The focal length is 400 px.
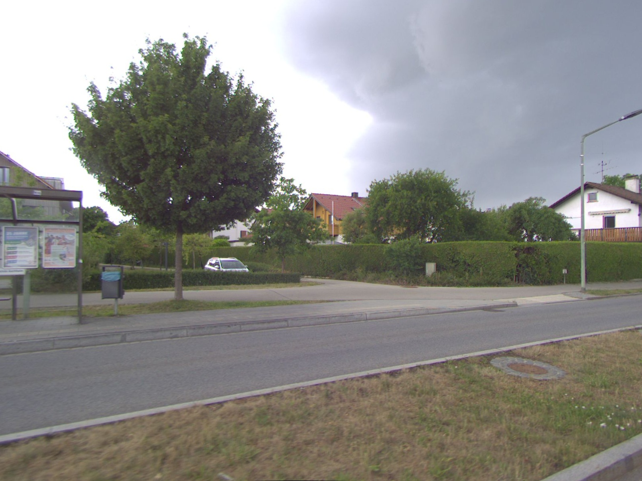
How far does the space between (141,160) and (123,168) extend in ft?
1.42

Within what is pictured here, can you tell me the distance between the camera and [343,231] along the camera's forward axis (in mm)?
33136

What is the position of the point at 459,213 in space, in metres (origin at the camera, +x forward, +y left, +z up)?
(25.25, -8.65, 1.60)

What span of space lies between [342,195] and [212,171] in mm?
35642

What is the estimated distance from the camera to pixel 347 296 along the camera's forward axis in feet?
41.1

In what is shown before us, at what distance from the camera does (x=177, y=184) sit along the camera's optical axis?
8679 mm

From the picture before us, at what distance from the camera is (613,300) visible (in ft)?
44.2

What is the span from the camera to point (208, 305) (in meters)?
10.0

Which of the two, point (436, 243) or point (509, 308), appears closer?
point (509, 308)

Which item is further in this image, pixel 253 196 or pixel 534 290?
pixel 534 290

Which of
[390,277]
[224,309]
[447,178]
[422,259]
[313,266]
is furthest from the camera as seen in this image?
[313,266]

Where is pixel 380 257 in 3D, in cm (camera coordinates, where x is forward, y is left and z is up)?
(2311, -343, -94)

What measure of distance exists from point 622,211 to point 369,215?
28.5 metres

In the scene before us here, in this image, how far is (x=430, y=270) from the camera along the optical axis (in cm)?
1982

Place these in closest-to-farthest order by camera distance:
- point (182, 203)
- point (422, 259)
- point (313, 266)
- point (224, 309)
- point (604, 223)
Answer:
point (224, 309), point (182, 203), point (422, 259), point (313, 266), point (604, 223)

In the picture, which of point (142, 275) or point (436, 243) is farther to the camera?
point (436, 243)

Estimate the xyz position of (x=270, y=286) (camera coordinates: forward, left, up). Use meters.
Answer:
(14.97, 1.93, -1.68)

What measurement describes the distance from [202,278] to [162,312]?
8624 millimetres

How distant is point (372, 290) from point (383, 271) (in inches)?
279

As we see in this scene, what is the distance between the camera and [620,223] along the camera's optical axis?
3861 centimetres

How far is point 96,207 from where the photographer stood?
7375 cm

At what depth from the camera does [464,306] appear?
37.7 ft

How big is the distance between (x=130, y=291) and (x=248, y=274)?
637 centimetres
